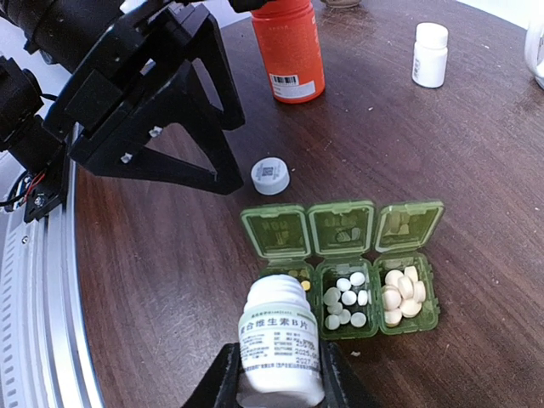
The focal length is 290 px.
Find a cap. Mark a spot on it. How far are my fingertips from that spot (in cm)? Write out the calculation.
Where the fingertips would meet: pixel (281, 356), depth ≈ 9.2 cm
Cap: pixel (270, 178), depth ≈ 19.7 cm
Ahead = object depth - fingertip depth = 19.7 - 9.2 = 10.5 cm
Right of the fingertips ≈ -0.5 cm
Down from the fingertips ≈ -7.1 cm
Total distance = √(ahead² + right² + down²) = √(10.5² + (-0.5)² + (-7.1)²) = 12.7 cm
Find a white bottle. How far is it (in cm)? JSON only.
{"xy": [280, 376], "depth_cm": 7.2}
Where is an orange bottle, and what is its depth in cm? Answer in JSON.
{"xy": [284, 25], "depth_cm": 19.5}
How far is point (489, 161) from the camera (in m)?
0.18
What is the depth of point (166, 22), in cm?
10.0
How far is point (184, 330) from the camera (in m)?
0.16
